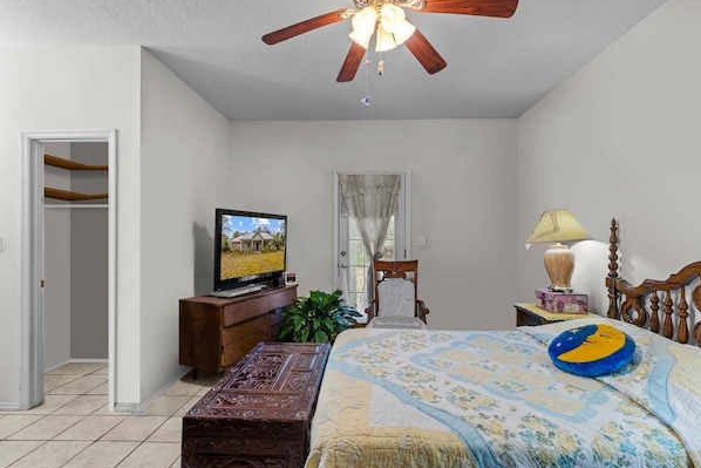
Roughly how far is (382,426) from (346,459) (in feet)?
0.49

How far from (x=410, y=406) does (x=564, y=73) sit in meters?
3.09

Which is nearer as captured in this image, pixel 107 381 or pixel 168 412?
pixel 168 412

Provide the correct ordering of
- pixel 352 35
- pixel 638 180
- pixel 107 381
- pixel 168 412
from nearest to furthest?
pixel 352 35 < pixel 638 180 < pixel 168 412 < pixel 107 381

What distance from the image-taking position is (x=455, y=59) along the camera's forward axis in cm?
283

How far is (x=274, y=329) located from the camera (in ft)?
12.4

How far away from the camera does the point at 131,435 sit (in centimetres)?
244

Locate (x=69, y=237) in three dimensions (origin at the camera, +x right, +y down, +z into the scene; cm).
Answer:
(-285, 3, 377)

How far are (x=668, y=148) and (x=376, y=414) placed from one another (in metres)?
2.23

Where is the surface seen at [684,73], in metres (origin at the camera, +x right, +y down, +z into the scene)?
(1.83, -0.88, 1.96)

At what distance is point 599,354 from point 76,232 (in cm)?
448

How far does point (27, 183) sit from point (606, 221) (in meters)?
4.32

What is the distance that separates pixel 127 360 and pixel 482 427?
262 cm

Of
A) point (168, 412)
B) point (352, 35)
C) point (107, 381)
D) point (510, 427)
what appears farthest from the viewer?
point (107, 381)

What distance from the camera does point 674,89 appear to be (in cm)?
202

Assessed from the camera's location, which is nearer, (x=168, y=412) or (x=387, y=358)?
(x=387, y=358)

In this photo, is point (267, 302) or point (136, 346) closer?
point (136, 346)

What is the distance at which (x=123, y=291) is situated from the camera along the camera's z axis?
2741mm

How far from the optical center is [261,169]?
4.47m

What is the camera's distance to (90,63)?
2.75 metres

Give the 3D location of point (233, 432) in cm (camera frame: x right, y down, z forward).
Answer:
(-42, 71, 133)

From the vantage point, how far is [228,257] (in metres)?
3.38

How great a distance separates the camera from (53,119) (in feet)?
9.07
